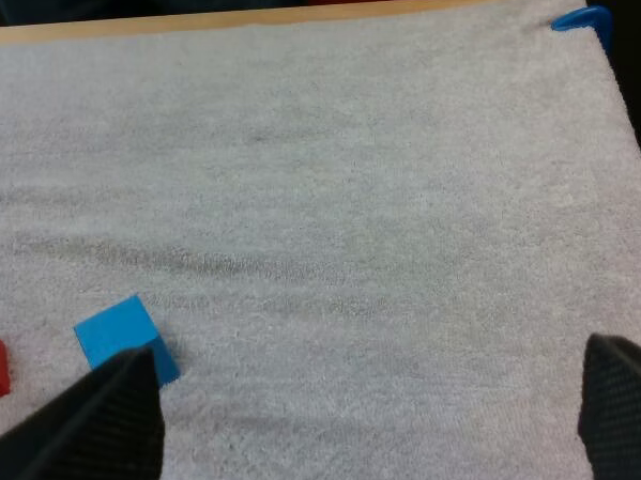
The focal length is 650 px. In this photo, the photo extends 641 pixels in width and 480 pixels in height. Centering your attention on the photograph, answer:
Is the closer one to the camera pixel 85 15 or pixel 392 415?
pixel 392 415

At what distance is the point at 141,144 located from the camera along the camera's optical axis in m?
0.56

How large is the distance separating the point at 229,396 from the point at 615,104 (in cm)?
37.4

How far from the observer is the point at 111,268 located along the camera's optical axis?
45.4cm

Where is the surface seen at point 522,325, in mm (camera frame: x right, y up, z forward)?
(119, -50, 382)

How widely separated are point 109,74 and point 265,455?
444 mm

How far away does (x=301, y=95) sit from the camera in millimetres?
577

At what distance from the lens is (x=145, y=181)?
520mm

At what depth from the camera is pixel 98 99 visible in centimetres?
61.2

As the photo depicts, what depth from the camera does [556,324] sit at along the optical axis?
0.38m

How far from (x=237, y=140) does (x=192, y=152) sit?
0.04m

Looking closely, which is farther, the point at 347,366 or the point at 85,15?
the point at 85,15

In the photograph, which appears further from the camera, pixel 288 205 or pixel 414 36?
pixel 414 36

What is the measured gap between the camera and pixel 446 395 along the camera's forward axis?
1.162 ft

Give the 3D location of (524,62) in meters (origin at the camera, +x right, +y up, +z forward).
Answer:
(0.177, 0.154, 0.567)

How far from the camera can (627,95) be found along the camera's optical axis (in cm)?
95.9

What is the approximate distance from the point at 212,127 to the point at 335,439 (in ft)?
1.03

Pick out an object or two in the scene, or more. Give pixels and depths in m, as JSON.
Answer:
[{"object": "blue cube", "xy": [122, 338], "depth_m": 0.370}]
